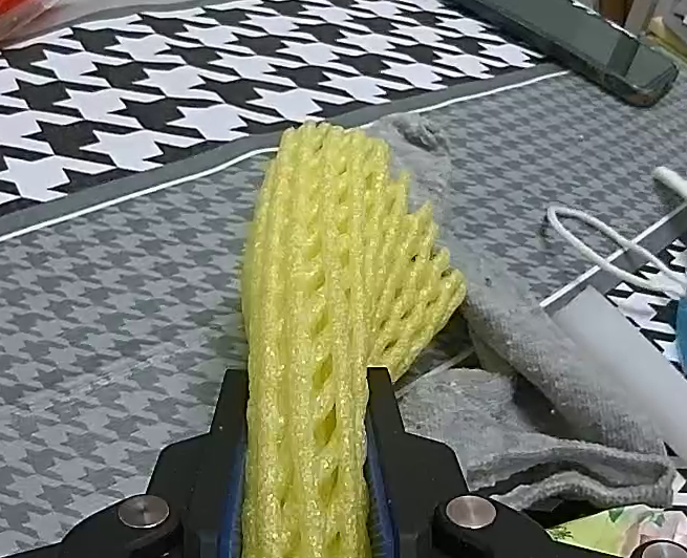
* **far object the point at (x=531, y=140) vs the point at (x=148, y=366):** the point at (x=531, y=140)
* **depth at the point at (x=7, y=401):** 5.8 in
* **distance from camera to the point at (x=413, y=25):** 13.3 in
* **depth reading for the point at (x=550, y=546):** 2.9 in
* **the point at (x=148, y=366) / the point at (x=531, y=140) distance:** 7.7 in
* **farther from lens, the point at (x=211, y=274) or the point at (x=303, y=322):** the point at (x=211, y=274)
